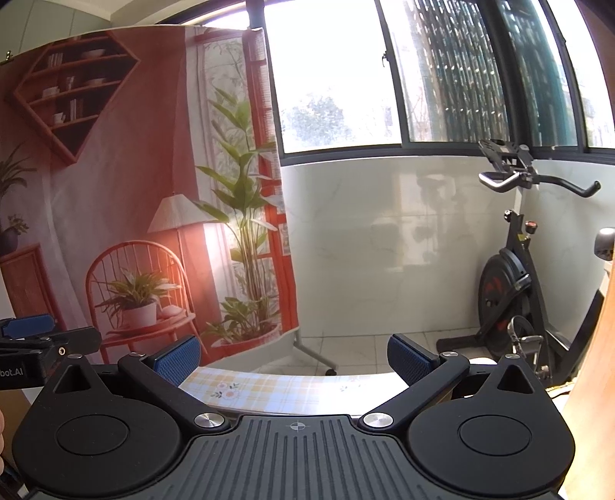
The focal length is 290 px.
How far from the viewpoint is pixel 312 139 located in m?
1.454

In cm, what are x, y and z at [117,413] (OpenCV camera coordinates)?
(-4.2, 3.4, 5.2)

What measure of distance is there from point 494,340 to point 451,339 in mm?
289

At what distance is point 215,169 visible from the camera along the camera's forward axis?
105.1 centimetres

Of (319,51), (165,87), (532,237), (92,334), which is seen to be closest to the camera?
(92,334)

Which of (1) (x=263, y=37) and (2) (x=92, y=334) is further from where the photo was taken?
(1) (x=263, y=37)

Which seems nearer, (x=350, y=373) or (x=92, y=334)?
(x=92, y=334)

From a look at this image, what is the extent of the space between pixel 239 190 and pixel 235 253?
258 mm

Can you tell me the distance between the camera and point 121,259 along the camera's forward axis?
2.968ft

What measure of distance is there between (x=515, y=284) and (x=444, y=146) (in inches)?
31.82

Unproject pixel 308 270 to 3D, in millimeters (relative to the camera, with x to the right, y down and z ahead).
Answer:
(73, 8, 1527)

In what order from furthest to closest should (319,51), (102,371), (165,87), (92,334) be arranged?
(319,51)
(165,87)
(92,334)
(102,371)

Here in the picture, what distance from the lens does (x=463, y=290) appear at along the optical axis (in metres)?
1.405

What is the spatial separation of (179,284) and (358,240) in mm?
890

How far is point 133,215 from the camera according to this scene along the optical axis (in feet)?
2.966

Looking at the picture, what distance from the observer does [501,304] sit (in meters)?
0.986

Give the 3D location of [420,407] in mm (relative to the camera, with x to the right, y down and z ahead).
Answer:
(32, 35, 61)

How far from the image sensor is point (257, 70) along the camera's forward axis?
1049mm

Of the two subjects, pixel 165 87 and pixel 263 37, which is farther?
pixel 263 37

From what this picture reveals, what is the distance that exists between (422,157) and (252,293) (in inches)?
41.26

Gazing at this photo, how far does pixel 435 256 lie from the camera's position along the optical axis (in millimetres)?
1392

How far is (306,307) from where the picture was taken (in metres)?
1.597

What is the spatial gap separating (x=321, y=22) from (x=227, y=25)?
24.52 inches
